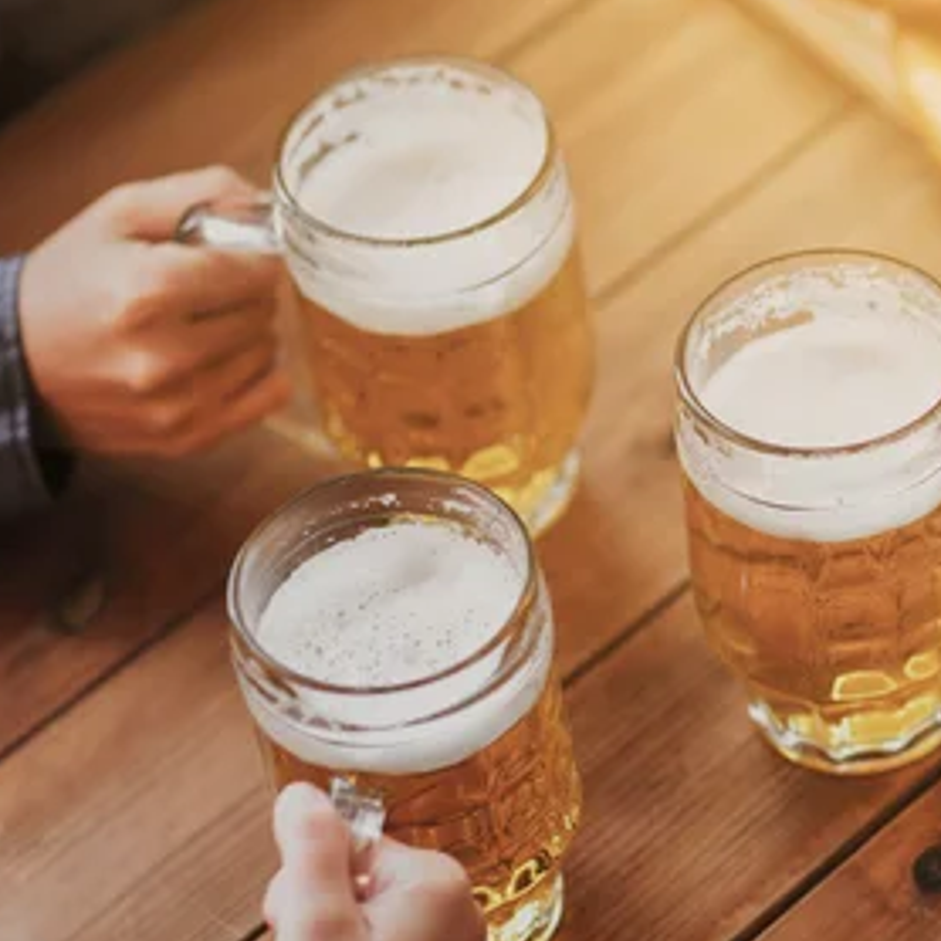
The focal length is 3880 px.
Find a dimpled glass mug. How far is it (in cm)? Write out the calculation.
Location: (434, 275)
Opposite edges: (357, 72), (536, 533)
Size in the image = sqrt((536 - 357)^2 + (533 - 72)^2) = 495 px
True size ≈ 14.7 cm
Depth = focal length * true size / size in the image = 3880 * 14.7 / 495 = 115.2 cm
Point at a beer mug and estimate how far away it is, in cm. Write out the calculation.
Location: (841, 502)
Opposite edges: (814, 258), (868, 766)
Size in the image = sqrt((868 - 814)^2 + (766 - 258)^2) = 511 px
True size ≈ 14.3 cm
Depth = focal length * true size / size in the image = 3880 * 14.3 / 511 = 108.6 cm
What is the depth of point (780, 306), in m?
1.10
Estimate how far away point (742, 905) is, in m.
1.11
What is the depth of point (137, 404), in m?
1.20
